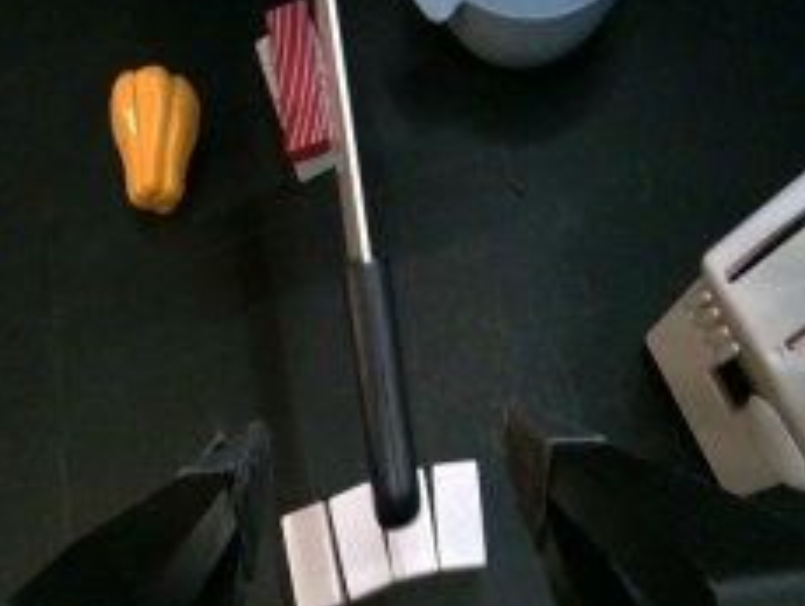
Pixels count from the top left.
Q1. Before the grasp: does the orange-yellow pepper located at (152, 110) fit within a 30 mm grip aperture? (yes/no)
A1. No

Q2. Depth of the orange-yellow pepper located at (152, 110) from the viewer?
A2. 334 mm

